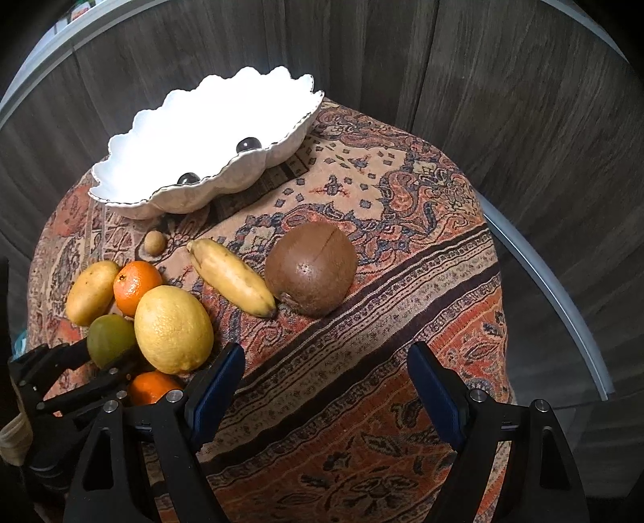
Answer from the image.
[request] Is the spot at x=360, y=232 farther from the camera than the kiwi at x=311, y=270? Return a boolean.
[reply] true
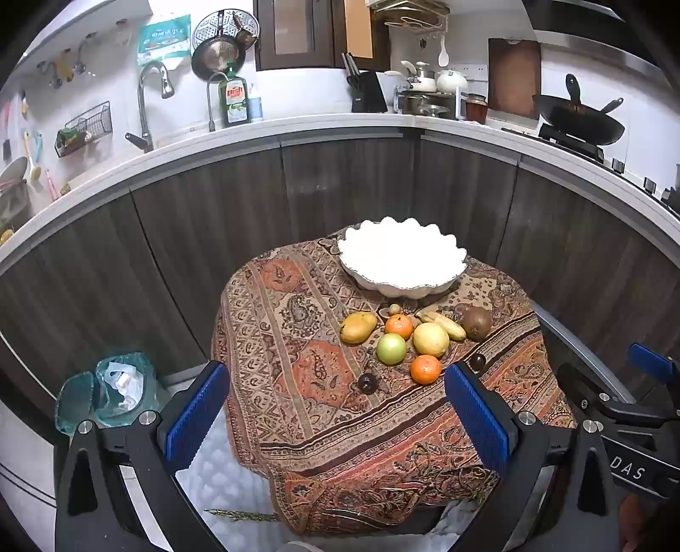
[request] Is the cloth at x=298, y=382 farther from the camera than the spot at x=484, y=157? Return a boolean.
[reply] false
